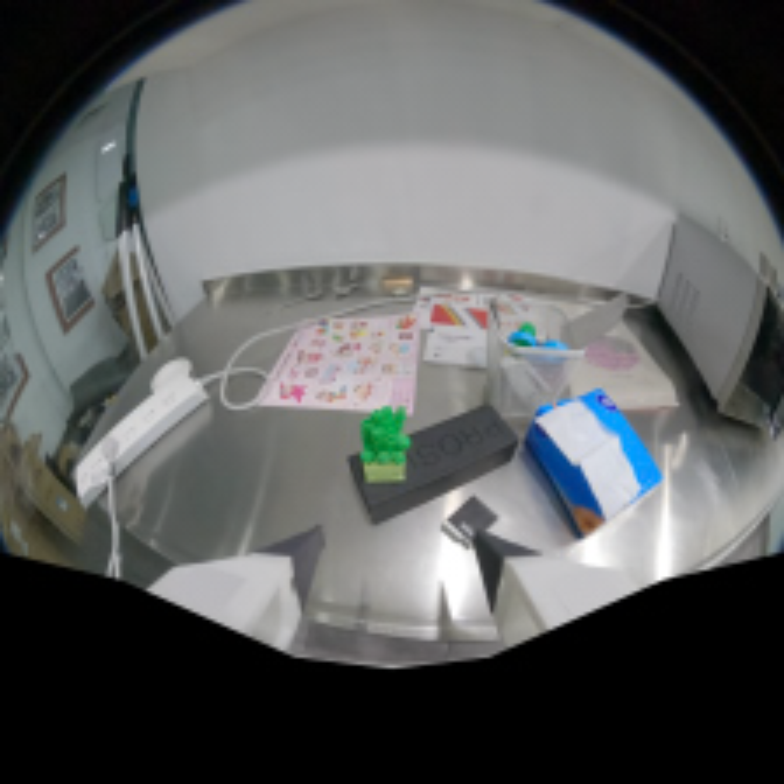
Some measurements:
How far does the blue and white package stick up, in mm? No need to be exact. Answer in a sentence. It's 60 mm tall.
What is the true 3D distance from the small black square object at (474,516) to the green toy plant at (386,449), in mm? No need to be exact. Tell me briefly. Approximately 103 mm.
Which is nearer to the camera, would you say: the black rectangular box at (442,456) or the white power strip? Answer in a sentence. The black rectangular box sits closer.
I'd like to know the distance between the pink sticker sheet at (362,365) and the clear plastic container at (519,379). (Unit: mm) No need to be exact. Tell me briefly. About 216 mm.
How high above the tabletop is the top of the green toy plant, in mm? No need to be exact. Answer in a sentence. It reaches 95 mm.
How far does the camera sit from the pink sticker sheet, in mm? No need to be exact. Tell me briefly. 423 mm from the camera.
